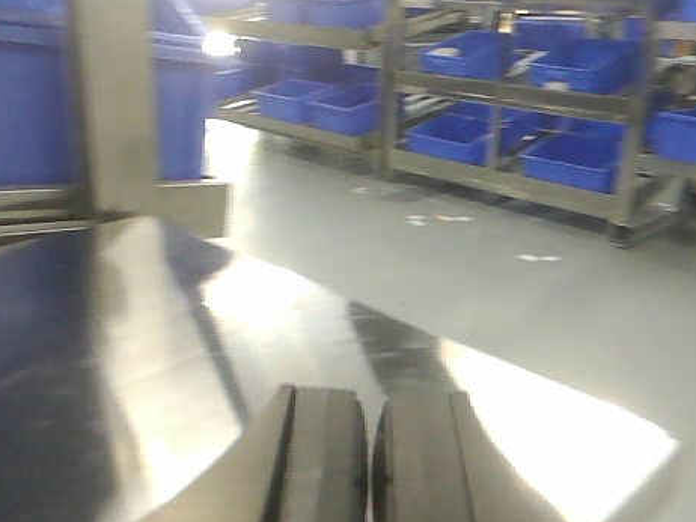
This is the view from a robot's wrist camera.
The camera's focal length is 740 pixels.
Q: Estimate how far from the lens the spot at (26, 59) is. (Unit: centimetres) Digits only.
A: 74.6
Q: I'm wondering how far the spot at (546, 507) is from the spot at (202, 134). (Unit: centimetres) Digits only.
A: 63.4
Q: Distance from the spot at (26, 59) to the spot at (124, 158) in centimetres? Digits only.
A: 13.3
Q: From where this photo was taken, how far away is the spot at (18, 370) in centimetres? Digits only.
A: 47.2
Q: Estimate depth: the spot at (189, 112). (Unit: centimetres) Digits only.
A: 85.4
Q: How far is the spot at (5, 518) from me, looking through this camera in centimetres? Digits only.
A: 34.4
Q: Do you think the spot at (202, 134) or the spot at (546, 507) is closer to the camera?
A: spot at (546, 507)
Q: How far is the spot at (124, 158) from me, looking through this camera in centimetres? Digits only.
A: 77.5
